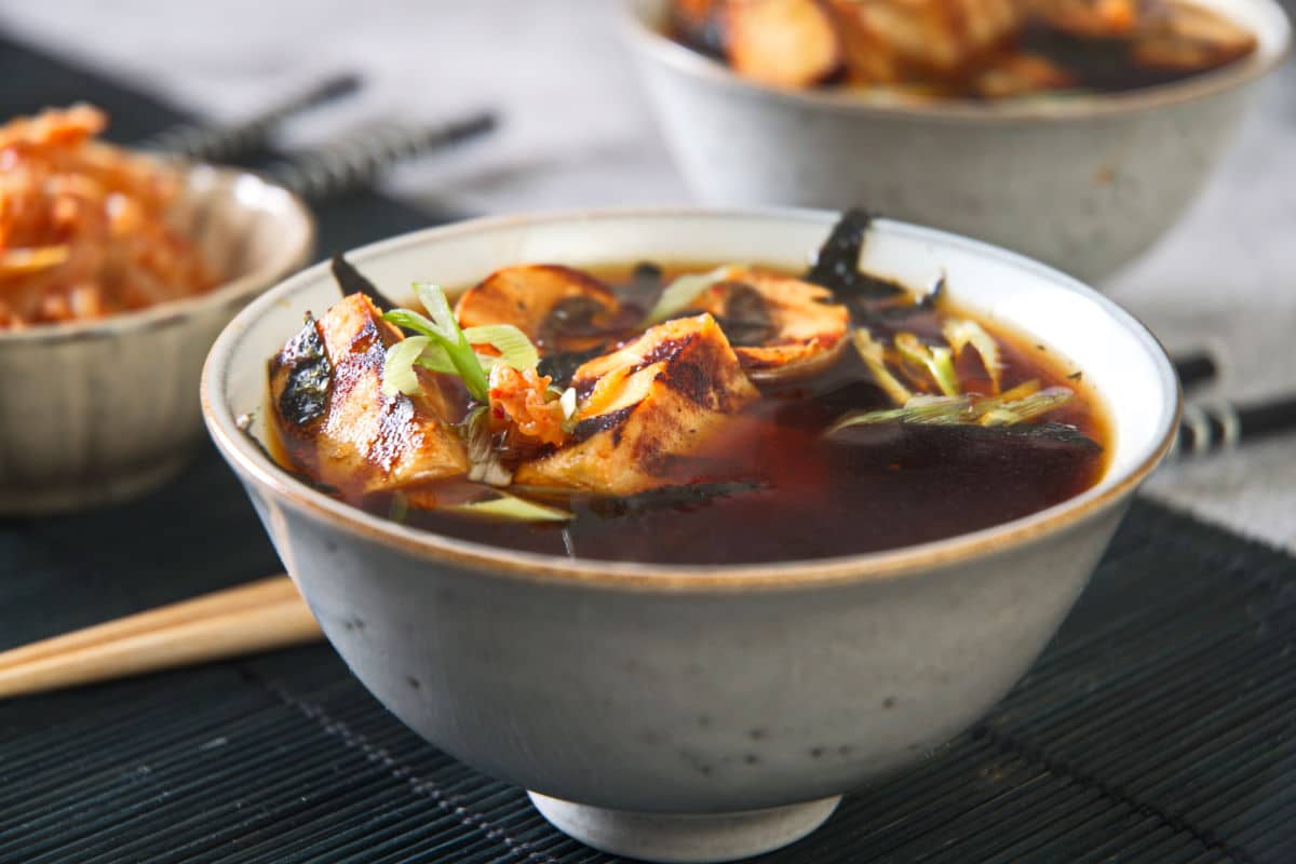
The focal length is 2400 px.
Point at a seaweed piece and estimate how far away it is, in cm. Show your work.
Position in the image: (669, 499)
Endpoints: (590, 511), (766, 485)
Size in pixels = √((766 − 590)² + (511 − 485)²) = 178 px
Actual size ≈ 2.4 cm
Depth = focal length × actual size / size in pixels = 2400 × 2.4 / 178 = 32.4 cm
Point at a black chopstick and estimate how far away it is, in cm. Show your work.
Position in the image: (370, 153)
Endpoints: (278, 181), (495, 117)
Size in pixels = √((495 − 278)² + (181 − 117)²) = 226 px
Actual size ≈ 5.8 cm
Depth = focal length × actual size / size in pixels = 2400 × 5.8 / 226 = 61.6 cm
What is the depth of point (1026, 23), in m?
0.54
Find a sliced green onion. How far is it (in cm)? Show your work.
Position in the image: (961, 409)
Endpoints: (824, 433), (1074, 396)
Size in pixels = √((1074 − 824)² + (433 − 396)²) = 253 px
Actual size ≈ 3.7 cm
Depth = focal length × actual size / size in pixels = 2400 × 3.7 / 253 = 35.1 cm
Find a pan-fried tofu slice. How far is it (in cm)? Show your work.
Position in the image: (646, 410)
Endpoints: (521, 483), (728, 346)
Size in pixels = √((728 − 521)² + (483 − 346)²) = 248 px
Actual size ≈ 3.5 cm
Depth = focal length × actual size / size in pixels = 2400 × 3.5 / 248 = 33.9 cm
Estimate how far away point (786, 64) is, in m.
0.50
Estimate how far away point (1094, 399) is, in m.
0.35
